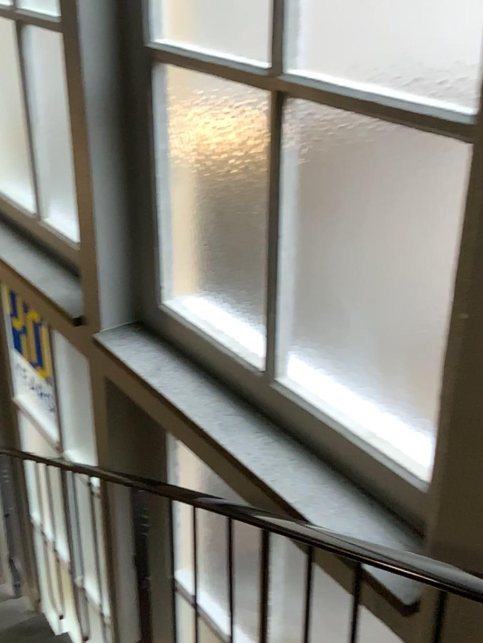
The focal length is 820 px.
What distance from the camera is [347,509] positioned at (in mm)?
2107

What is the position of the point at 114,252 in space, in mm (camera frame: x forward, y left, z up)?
(2858, 445, 241)

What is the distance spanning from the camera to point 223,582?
317 cm

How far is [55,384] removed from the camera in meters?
4.09

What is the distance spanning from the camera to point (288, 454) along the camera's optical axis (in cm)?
230

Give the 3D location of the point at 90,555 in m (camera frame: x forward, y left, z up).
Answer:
(3.39, 0.62, -0.96)

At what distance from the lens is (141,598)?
11.1 feet

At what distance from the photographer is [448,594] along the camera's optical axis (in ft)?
5.36

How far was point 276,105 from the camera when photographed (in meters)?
2.09

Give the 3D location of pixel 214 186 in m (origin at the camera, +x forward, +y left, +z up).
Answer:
(2.78, 0.09, 0.46)

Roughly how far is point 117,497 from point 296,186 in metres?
1.73

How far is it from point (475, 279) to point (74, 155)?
1.73m

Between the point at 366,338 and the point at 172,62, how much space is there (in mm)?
1021

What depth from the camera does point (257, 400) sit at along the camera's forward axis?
245 cm

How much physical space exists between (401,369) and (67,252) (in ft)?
6.46

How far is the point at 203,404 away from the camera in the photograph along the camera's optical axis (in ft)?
8.31

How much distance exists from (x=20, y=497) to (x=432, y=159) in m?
3.08
